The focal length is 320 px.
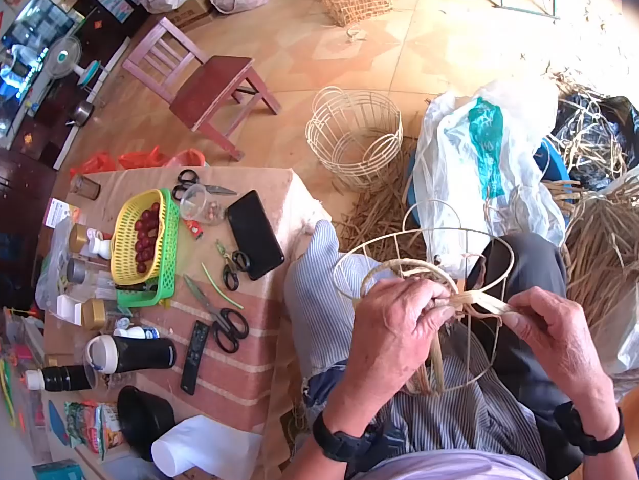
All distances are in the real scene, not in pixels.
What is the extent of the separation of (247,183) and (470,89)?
874 millimetres

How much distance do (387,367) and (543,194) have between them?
2.292ft

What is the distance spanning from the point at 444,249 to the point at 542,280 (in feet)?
0.942

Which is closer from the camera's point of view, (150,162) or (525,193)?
(525,193)

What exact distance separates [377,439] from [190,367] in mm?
403

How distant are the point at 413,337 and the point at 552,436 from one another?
10.51 inches

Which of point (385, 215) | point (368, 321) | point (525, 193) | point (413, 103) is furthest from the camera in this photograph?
point (413, 103)

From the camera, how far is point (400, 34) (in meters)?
1.125

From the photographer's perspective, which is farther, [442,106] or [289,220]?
[442,106]

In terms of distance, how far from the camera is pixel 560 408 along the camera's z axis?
270mm

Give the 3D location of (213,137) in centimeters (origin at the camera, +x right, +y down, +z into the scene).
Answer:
(-40.3, -37.9, 107.6)

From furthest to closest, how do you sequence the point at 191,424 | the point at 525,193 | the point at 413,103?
the point at 413,103 > the point at 525,193 > the point at 191,424

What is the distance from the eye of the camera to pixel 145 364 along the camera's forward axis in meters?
0.590

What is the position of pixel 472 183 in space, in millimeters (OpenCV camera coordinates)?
(367, -147, 695)

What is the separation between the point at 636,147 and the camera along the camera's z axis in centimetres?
64.0

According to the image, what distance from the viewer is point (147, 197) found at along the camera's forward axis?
63.9cm

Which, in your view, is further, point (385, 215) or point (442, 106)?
point (385, 215)

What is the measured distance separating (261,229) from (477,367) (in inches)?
21.18

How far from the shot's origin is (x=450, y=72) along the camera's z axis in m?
1.014

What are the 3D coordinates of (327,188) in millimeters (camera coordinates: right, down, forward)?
(23, -174, 1060)

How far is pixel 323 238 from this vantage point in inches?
21.37

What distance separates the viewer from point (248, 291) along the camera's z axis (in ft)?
1.808

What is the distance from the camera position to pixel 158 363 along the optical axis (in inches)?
22.77
